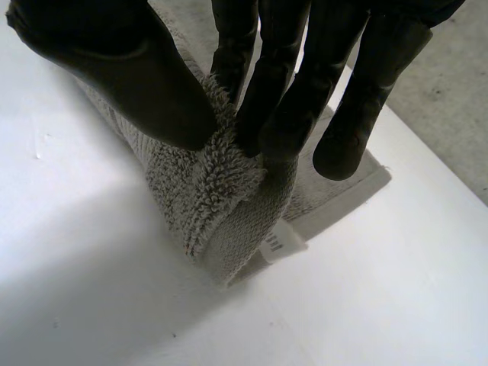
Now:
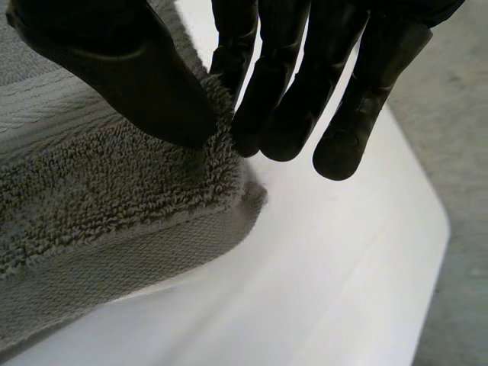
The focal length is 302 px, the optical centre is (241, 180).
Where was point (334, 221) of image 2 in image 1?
out of view
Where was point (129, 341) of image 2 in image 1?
out of view
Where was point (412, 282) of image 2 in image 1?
out of view
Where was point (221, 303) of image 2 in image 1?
out of view
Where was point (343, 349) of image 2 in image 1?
out of view
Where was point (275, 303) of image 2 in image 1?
out of view
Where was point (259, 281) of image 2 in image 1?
out of view
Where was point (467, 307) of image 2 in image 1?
out of view
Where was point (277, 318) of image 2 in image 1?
out of view
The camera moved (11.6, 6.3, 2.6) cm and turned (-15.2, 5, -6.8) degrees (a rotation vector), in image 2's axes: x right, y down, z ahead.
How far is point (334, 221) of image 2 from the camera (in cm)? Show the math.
Same point in image 1: out of view, so can't triangulate
Depth ≈ 32.4 cm
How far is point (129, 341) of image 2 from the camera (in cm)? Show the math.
Same point in image 1: out of view, so can't triangulate
Depth ≈ 16.9 cm
